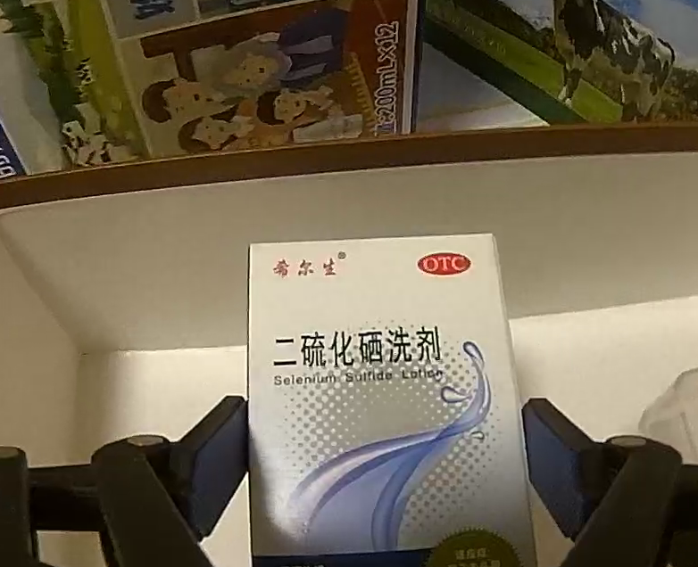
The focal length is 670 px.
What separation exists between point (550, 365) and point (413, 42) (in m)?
0.15

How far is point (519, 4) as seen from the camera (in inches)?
12.94

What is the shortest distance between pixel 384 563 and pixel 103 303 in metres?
0.17

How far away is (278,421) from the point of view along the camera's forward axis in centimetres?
14.6

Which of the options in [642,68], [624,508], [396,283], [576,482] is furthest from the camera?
[642,68]

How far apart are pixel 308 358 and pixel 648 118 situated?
0.24 metres

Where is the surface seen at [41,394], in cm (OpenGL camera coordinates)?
(-12.3, -4.5, -24.4)

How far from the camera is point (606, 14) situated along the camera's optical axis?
0.28m

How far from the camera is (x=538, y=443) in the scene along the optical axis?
5.10 inches

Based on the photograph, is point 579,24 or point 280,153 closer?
point 280,153

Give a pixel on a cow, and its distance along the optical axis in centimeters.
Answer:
(600, 33), 29.5 centimeters

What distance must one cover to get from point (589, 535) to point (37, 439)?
0.22m

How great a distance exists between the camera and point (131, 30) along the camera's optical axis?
0.765ft

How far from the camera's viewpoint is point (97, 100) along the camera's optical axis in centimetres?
25.5

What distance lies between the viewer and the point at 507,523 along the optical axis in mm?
135

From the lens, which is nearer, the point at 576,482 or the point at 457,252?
the point at 576,482

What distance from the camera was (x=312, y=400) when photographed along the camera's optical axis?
14.7 centimetres

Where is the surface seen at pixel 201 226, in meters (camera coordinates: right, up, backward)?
(-0.050, 0.019, -0.223)
